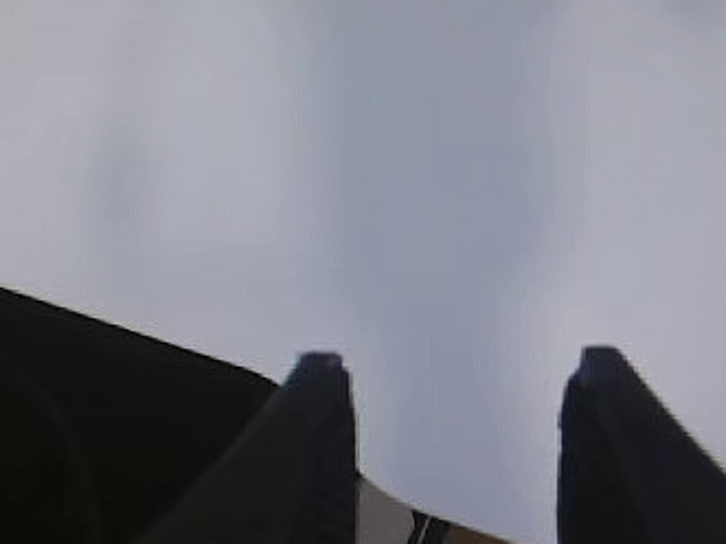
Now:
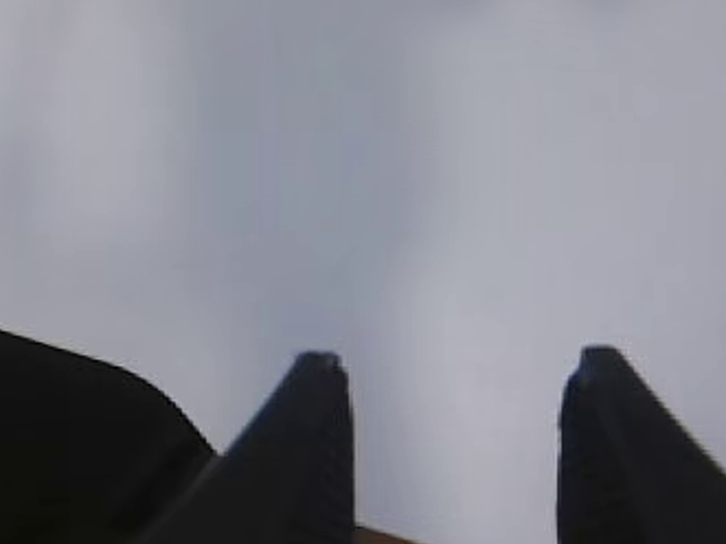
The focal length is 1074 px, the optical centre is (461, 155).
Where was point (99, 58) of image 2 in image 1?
[225, 70]
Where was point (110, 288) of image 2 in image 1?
[234, 292]
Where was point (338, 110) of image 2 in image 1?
[453, 121]
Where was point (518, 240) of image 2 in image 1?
[631, 250]
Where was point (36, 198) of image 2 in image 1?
[165, 205]
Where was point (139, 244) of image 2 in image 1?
[261, 250]
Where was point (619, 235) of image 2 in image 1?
out of view
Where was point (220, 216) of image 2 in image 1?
[338, 223]
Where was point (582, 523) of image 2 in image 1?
on the gripper
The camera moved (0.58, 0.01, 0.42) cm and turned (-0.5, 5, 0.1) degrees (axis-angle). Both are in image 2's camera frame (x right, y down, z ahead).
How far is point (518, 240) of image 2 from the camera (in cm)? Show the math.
In image 1: (631, 250)
Lens distortion: small
Without the rotation = (631, 250) rotated by (0.5, -5, -0.1) degrees = (536, 239)
Parallax in x = 536 - 518 = 18 px
Pixels from centre = 536 - 461 = 75 px
Depth = (focal length * move right - pixels from centre * move ahead) / parallax = (1074 * 0.58 - 75 * 0.42) / 18 = (622.92 - 31.5) / 18 = 591.42 / 18 = 32.9 cm
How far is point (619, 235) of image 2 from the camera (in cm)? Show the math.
In image 1: out of view, so can't triangulate
Depth ~ 33.4 cm
